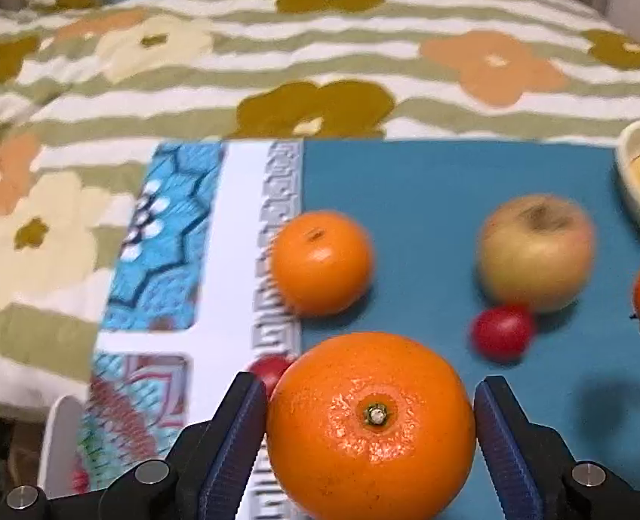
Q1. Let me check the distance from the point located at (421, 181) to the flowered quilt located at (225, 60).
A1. about 661 mm

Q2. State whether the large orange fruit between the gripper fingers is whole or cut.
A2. Whole and unpeeled.

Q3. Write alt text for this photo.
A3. A gripper's two fingers flank a large orange fruit, with other fruits on a blue surface and a floral striped cloth behind.

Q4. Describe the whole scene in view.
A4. Several fruits, including orange citrus fruits, an apple and small red fruits, sit on or above a blue surface with a white patterned border. A striped cloth with large flowers lies behind them. Two dark gripper fingers reach in from the bottom, on either side of the largest orange fruit.

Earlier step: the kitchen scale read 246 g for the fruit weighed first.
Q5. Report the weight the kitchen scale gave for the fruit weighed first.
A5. The scale read 246 g for the fruit weighed first.

